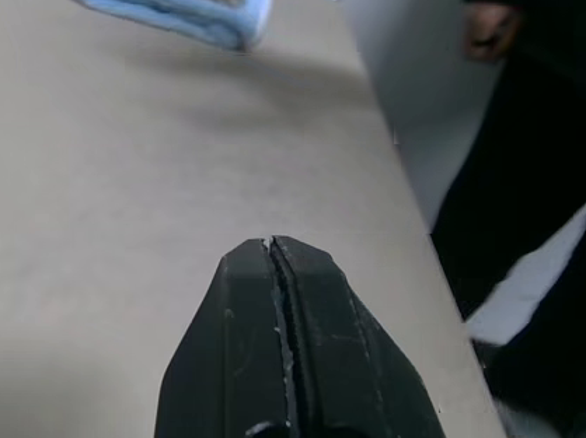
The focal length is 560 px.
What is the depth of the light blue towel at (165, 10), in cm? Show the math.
True size ≈ 15.9 cm
Edge pixels: (84, 4), (267, 19)
Size in the image = √((267 − 84)² + (19 − 4)²) = 184 px
Depth = focal length × true size ÷ size in the image = 560 × 15.9 ÷ 184 = 48.4 cm
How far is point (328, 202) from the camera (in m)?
0.323
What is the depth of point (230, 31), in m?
0.479
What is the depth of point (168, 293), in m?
0.232
